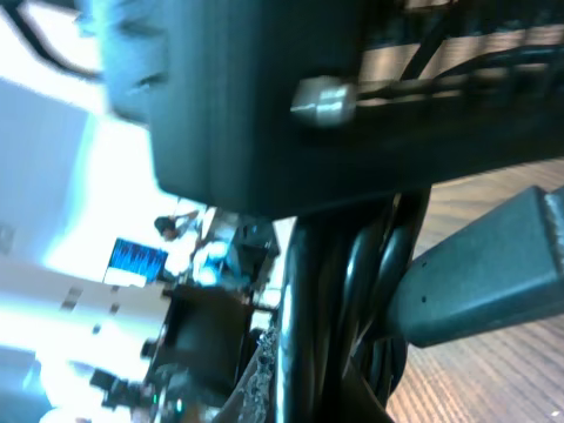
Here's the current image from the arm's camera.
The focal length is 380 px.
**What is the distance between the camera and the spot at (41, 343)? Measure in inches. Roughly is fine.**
It's about 12 in away.

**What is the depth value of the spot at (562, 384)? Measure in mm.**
Estimated at 168 mm.

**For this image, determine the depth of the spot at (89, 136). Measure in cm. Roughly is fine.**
Close to 285 cm.

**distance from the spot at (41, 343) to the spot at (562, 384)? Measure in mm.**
About 331 mm, straight-line.

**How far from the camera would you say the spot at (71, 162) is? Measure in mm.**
Roughly 2893 mm from the viewpoint.

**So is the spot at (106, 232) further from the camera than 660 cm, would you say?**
no

